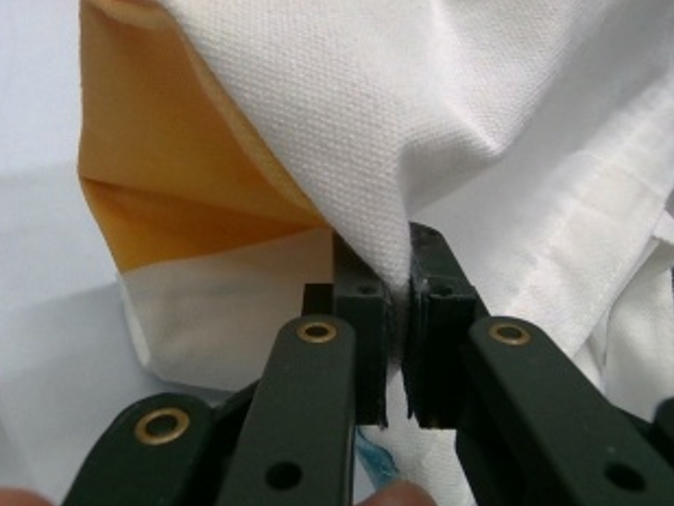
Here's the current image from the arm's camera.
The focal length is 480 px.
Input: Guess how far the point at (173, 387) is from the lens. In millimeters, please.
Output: The point at (173, 387) appears at a camera distance of 163 millimeters.
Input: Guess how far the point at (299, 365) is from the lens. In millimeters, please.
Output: The point at (299, 365) appears at a camera distance of 65 millimeters.
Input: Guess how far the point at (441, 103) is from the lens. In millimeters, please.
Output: The point at (441, 103) appears at a camera distance of 94 millimeters.
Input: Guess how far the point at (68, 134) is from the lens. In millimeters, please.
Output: The point at (68, 134) appears at a camera distance of 224 millimeters.
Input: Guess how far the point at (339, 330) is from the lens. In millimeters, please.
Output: The point at (339, 330) appears at a camera distance of 72 millimeters.
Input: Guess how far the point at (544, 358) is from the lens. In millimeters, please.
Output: The point at (544, 358) appears at a camera distance of 66 millimeters.
